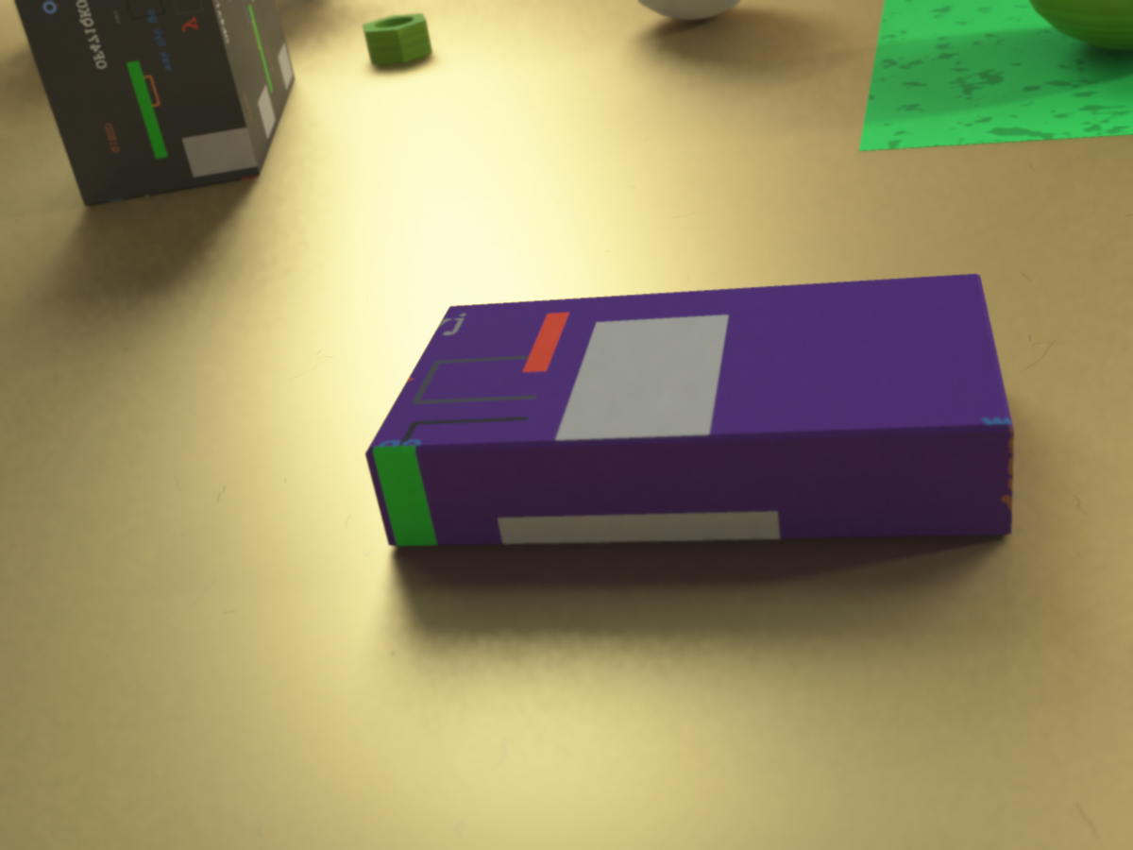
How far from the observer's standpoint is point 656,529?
219 millimetres

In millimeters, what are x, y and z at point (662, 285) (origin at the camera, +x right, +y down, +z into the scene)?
(23, -33, 311)

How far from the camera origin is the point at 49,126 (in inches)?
21.09

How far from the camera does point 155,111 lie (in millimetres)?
419

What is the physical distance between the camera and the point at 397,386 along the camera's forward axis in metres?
0.29

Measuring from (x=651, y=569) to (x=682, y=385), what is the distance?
0.03m

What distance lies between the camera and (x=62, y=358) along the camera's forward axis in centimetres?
32.6

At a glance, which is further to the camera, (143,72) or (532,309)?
(143,72)

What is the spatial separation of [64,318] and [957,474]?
0.24m

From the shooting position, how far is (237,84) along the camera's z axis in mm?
421

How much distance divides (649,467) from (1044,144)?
0.653 feet

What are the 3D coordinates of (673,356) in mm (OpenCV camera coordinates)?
(19, -12, 234)

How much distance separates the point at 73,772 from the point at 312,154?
29.1 cm

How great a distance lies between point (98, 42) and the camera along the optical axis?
1.337 feet

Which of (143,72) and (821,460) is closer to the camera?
(821,460)

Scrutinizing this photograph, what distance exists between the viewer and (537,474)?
0.22 metres

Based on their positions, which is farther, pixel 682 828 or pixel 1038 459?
pixel 1038 459

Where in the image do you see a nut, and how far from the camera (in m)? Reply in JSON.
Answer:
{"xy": [397, 39], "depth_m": 0.535}
